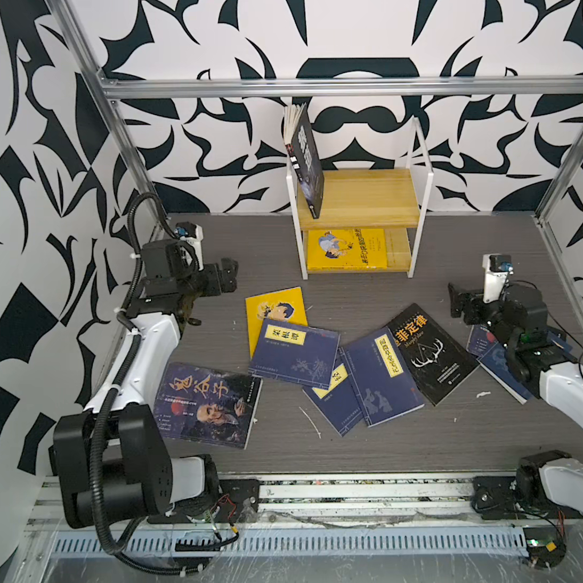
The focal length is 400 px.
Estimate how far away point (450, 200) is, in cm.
125.3
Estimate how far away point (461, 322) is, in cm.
100.4
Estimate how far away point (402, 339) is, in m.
0.96
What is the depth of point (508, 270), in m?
0.72
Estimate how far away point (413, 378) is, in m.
0.89
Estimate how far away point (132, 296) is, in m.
0.65
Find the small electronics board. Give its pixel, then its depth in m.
(546, 548), 0.713 m
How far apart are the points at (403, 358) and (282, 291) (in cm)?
33.6
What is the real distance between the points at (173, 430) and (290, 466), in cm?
25.0
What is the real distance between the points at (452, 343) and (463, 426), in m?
0.18
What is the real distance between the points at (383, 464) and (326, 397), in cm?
17.2
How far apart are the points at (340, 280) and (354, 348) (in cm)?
20.7
